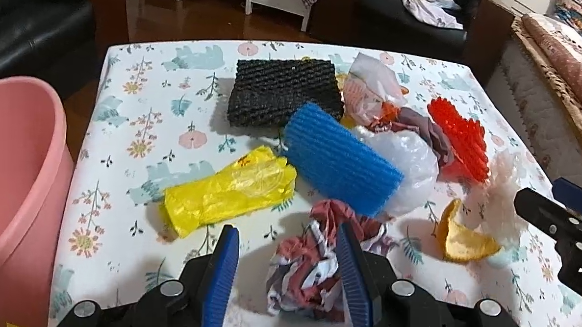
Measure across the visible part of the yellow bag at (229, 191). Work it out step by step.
Real size ≈ 3.2 cm
Edge pixels: (220, 170), (239, 215)
Apparent size = √((239 - 220)² + (215 - 170)²) = 49 px
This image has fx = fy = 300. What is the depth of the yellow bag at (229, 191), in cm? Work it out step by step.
Depth = focal length · real size / apparent size = 300 · 3.2 / 49 = 19.6 cm
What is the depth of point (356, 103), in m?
0.239
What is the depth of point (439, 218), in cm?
22.6
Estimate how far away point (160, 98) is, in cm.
26.9
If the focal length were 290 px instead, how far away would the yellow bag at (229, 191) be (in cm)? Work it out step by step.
Depth = focal length · real size / apparent size = 290 · 3.2 / 49 = 18.9 cm
